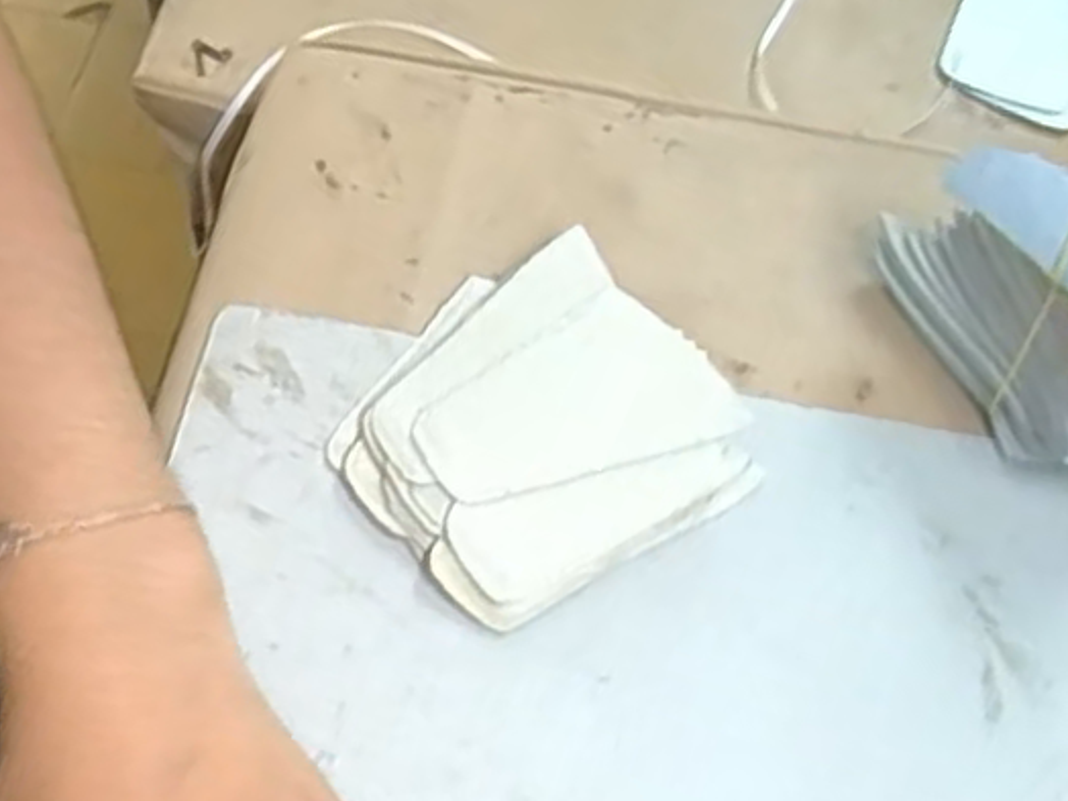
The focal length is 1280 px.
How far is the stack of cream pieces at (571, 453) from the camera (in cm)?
36.7
